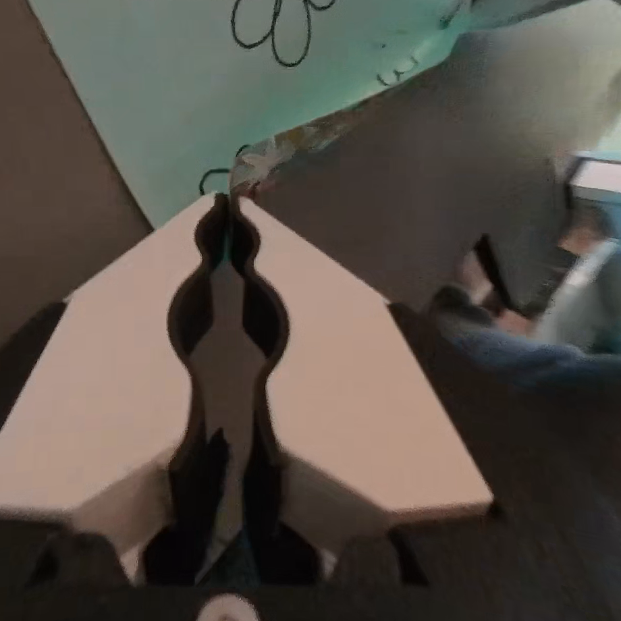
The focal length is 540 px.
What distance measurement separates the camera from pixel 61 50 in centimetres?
10.5

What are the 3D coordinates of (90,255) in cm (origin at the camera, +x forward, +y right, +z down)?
(12.6, -5.5, -1.4)

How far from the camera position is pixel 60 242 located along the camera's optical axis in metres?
0.119

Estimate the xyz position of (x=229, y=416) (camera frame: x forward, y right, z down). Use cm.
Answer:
(18.3, -2.8, 3.4)

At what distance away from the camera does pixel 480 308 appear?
0.487 metres

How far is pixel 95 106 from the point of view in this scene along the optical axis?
0.114 meters

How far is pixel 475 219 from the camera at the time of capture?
25.8 centimetres

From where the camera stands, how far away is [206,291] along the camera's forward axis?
10.1cm

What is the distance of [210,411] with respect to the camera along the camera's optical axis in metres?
0.176

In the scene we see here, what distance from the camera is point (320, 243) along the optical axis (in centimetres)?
18.7

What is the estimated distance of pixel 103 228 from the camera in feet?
0.415
